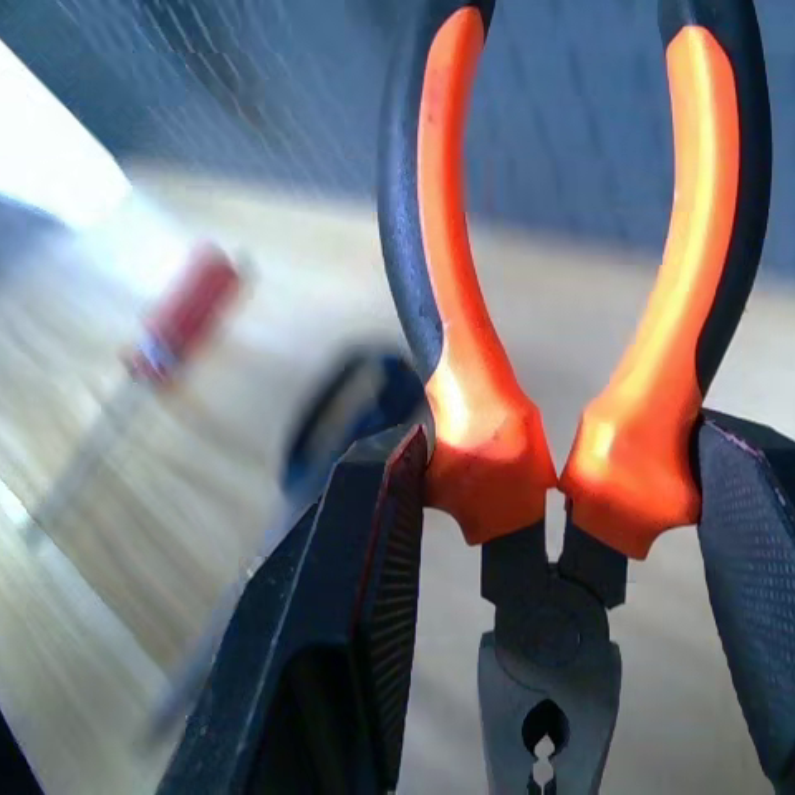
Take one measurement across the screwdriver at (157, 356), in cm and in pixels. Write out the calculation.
Real size ≈ 20.0 cm
Endpoints: (30, 540), (227, 256)
Size in the image = √((227 - 30)² + (540 - 256)²) = 346 px
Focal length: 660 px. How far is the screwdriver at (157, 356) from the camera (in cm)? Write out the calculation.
Distance from the camera = focal length · real size / size in the image = 660 · 20.0 / 346 = 38.2 cm
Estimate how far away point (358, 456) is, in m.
0.084
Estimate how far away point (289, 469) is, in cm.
29.7
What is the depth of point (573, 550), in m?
0.092
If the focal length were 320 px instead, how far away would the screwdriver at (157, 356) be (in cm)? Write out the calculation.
Distance from the camera = focal length · real size / size in the image = 320 · 20.0 / 346 = 18.5 cm
